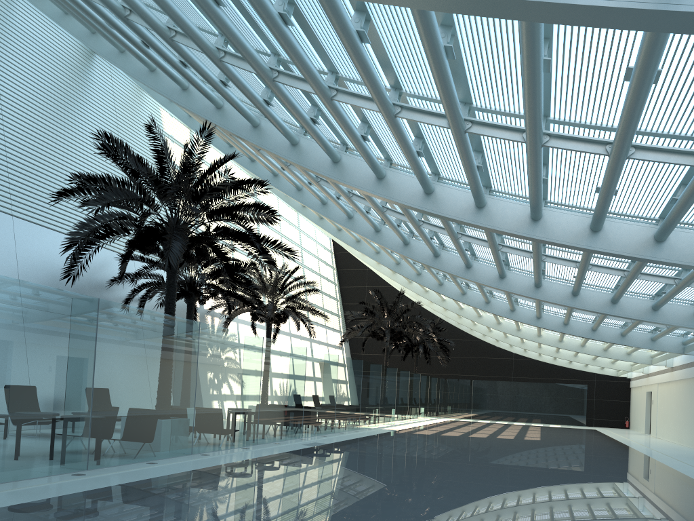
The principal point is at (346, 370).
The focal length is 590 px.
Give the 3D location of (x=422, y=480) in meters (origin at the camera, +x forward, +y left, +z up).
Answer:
(10.16, -1.30, -1.89)

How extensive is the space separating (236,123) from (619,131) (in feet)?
26.0

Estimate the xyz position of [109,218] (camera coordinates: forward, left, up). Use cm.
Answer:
(1183, 475, 303)

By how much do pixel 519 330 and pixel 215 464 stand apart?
19975mm

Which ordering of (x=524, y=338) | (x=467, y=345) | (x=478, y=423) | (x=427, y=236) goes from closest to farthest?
(x=427, y=236)
(x=524, y=338)
(x=478, y=423)
(x=467, y=345)

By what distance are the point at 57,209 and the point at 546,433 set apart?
21878 millimetres

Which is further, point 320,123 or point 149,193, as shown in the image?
point 149,193

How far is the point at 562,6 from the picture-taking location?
3.97m

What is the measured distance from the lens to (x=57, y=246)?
1733cm

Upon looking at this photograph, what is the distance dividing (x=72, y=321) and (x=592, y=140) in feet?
24.1

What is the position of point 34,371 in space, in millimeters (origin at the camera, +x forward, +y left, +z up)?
(8013, 4232, -12)

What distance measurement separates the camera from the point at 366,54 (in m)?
6.38

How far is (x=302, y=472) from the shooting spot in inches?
409

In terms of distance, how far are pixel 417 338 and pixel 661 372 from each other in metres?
14.0

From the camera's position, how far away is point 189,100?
39.8 feet

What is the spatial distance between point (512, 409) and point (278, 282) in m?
20.0

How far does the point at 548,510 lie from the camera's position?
26.2 ft

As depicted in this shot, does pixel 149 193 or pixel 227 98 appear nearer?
pixel 227 98

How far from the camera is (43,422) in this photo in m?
8.17

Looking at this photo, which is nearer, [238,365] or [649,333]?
[238,365]

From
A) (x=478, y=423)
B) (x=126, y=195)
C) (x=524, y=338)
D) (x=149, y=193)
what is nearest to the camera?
(x=126, y=195)

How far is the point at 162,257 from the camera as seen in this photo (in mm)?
13296

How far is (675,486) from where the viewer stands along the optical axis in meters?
11.2
